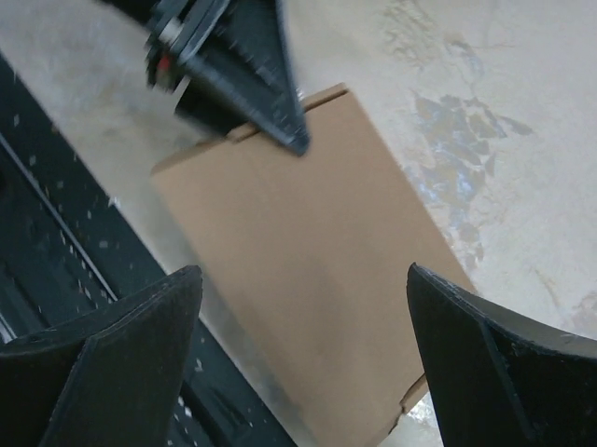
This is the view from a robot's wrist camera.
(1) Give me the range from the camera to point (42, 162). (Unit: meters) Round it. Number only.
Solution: 0.28
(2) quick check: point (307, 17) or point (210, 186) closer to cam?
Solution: point (210, 186)
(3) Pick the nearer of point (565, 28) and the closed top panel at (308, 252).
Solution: closed top panel at (308, 252)
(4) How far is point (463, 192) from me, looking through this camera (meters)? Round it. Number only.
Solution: 0.32
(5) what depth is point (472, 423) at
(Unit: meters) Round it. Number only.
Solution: 0.09
